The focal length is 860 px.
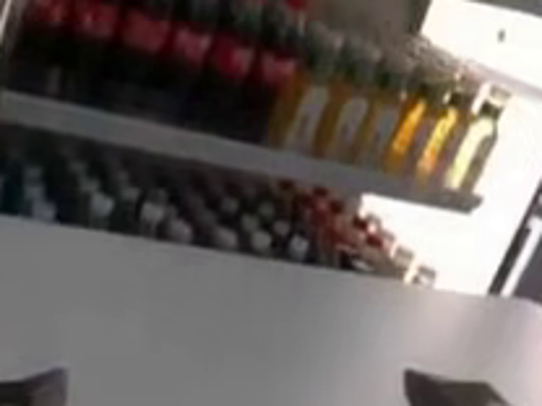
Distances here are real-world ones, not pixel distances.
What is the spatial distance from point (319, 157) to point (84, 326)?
90.7cm

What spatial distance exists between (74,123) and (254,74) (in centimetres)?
28.2

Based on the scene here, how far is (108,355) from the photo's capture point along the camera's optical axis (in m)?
0.469

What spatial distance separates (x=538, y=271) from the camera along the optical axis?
4.696 ft

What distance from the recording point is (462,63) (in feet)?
5.104

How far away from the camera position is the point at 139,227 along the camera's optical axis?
1246mm

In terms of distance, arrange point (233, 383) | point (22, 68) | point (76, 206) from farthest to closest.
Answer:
point (76, 206), point (22, 68), point (233, 383)

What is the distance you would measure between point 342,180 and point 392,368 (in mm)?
793

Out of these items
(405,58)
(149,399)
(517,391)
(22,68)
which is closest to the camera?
(149,399)

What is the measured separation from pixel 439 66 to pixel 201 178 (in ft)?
1.467

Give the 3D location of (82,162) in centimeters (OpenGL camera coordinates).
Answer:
(-29.8, 6.3, -132.6)

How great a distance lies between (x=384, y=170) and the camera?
1.445 meters

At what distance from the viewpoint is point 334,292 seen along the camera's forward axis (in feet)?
2.244

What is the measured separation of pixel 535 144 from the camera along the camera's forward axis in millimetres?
2490

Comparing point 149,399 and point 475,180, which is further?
point 475,180

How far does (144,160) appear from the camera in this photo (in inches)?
58.76

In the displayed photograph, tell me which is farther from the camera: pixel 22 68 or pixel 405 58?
pixel 405 58

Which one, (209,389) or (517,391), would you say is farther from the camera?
(517,391)

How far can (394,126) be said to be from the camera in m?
1.397

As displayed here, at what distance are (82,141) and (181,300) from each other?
2.917ft

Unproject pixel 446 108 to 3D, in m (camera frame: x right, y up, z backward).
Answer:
(0.284, 0.157, -1.444)

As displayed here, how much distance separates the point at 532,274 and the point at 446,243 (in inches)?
23.48

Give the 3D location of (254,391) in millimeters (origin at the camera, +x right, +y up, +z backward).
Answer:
(-11, -108, -498)
